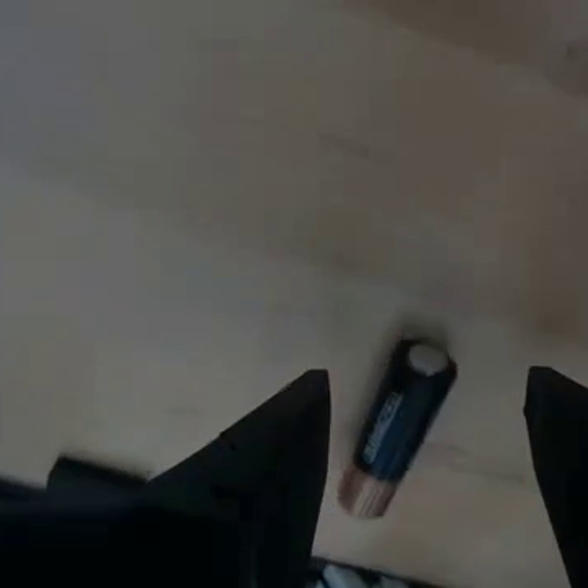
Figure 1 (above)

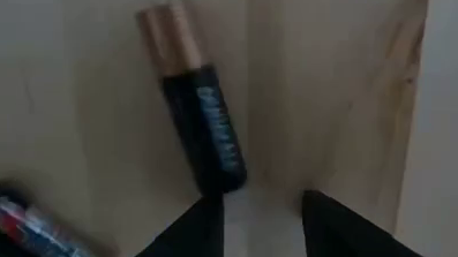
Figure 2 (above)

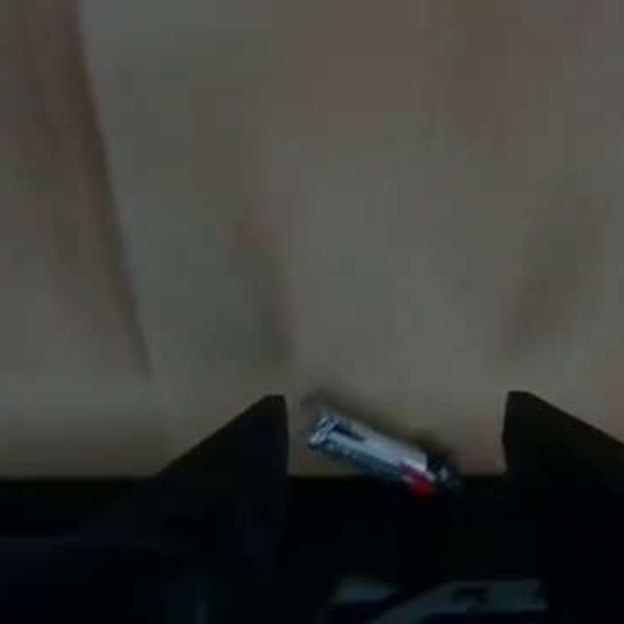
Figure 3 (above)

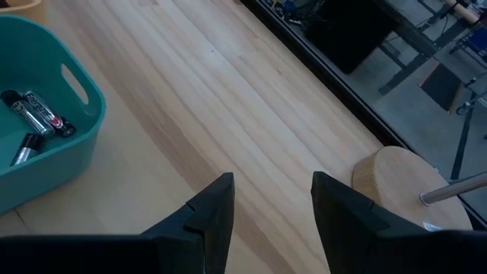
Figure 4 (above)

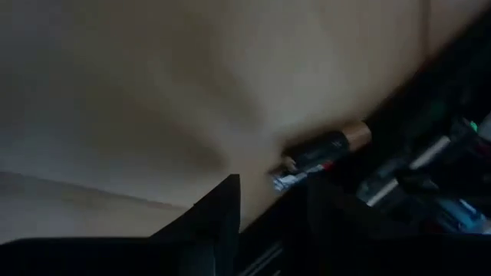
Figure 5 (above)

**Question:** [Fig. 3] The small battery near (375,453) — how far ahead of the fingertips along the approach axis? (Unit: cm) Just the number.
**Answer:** 1.3

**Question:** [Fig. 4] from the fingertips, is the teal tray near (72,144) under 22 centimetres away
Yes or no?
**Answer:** yes

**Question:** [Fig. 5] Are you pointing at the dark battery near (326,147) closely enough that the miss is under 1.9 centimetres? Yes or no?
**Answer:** no

